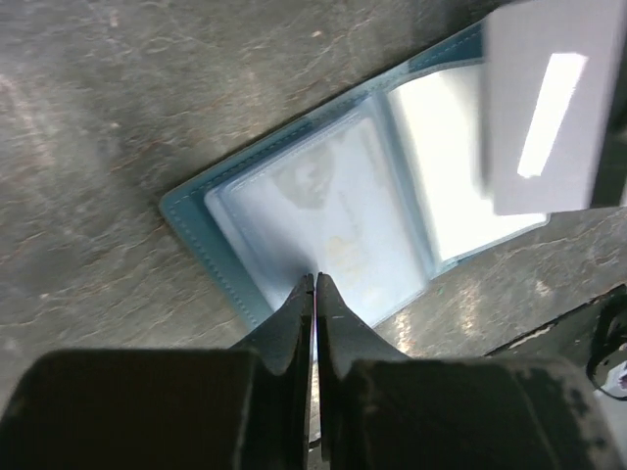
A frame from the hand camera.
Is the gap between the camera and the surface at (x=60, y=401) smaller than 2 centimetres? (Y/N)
N
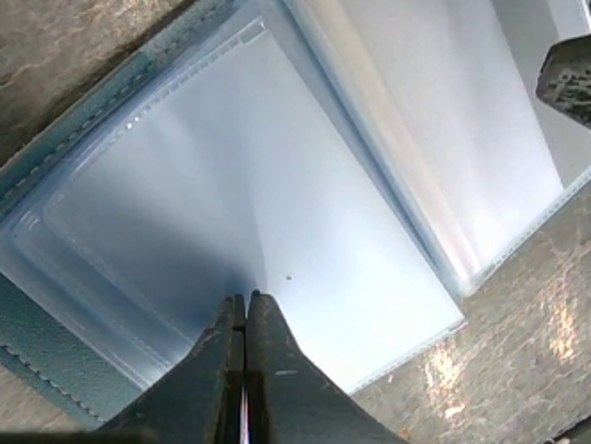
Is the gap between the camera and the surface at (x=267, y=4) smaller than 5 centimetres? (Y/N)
N
